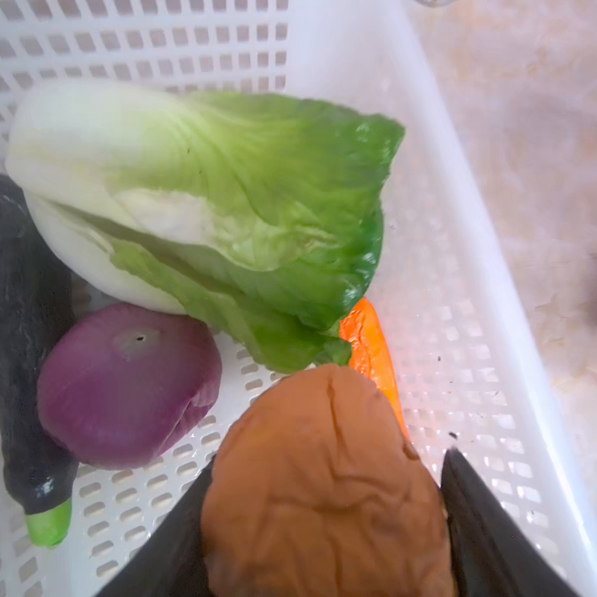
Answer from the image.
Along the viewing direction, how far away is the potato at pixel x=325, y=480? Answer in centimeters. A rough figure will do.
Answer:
roughly 7 centimeters
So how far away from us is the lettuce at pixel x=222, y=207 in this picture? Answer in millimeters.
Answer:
roughly 128 millimeters
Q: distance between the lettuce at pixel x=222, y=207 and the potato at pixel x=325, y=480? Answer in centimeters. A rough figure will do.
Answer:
roughly 10 centimeters
